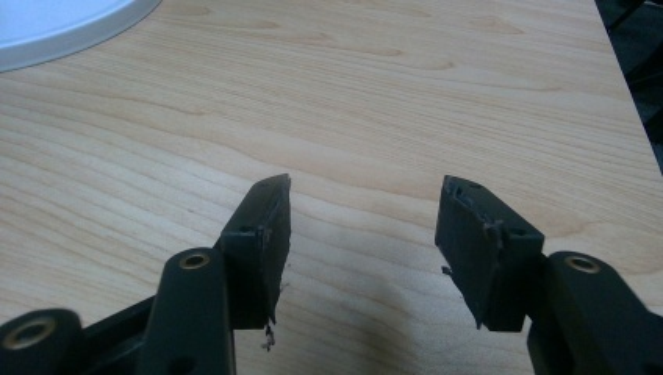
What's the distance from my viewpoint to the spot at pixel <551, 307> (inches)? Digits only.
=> 2.5
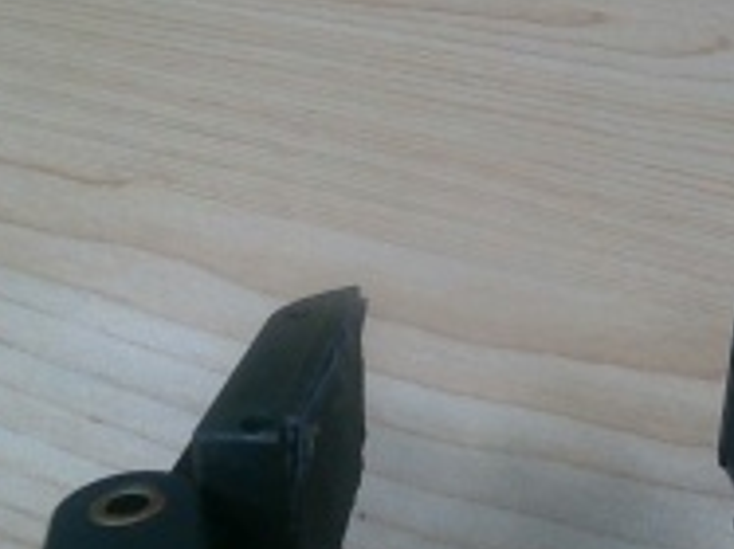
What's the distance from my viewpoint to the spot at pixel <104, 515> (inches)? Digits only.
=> 2.7
